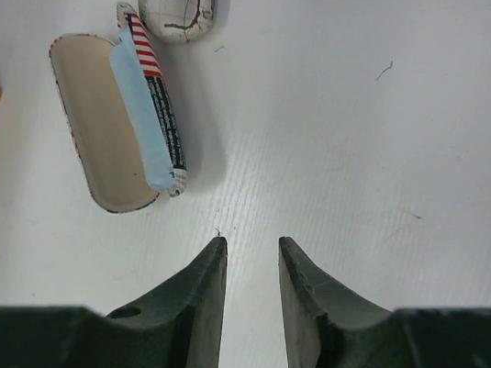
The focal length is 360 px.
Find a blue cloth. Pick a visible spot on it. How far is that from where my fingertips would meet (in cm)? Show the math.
Where the fingertips would meet: at (252, 243), depth ≈ 14.9 cm
Blue cloth: at (129, 75), depth ≈ 30.6 cm
Ahead = object depth - fingertip depth = 30.6 - 14.9 = 15.7 cm
Right of the fingertips ≈ -10.7 cm
Down from the fingertips ≈ -12.6 cm
Total distance = √(ahead² + right² + down²) = √(15.7² + (-10.7)² + (-12.6)²) = 22.8 cm
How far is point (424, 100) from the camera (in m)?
0.258
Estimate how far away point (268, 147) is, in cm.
29.3
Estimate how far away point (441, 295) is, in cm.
26.2
